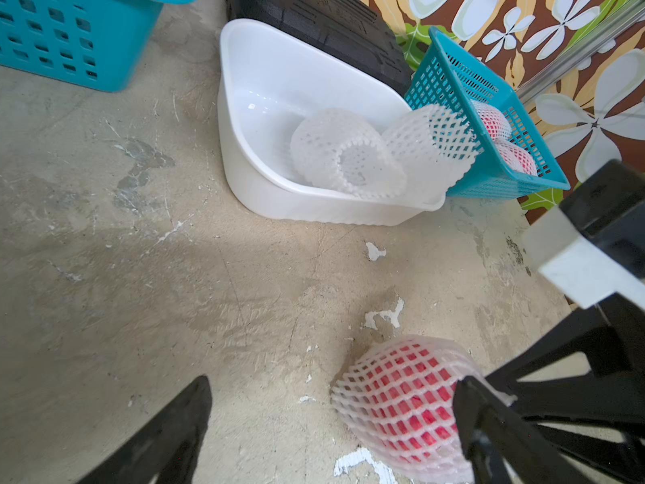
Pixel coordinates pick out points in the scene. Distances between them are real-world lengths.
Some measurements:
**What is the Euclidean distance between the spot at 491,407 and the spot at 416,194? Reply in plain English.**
The distance is about 20.2 cm.

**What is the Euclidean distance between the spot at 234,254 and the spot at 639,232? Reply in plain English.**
The distance is about 21.8 cm.

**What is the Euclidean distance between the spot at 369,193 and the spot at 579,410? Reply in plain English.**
The distance is about 15.4 cm.

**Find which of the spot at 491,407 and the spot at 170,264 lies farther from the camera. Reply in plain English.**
The spot at 170,264 is more distant.

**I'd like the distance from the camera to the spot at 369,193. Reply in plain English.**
Somewhere near 19.0 cm.

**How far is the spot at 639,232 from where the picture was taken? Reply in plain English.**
It's 8.5 cm away.

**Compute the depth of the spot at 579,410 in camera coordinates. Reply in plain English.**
The depth is 12.4 cm.

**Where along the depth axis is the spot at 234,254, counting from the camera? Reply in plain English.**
Estimated at 21.5 cm.

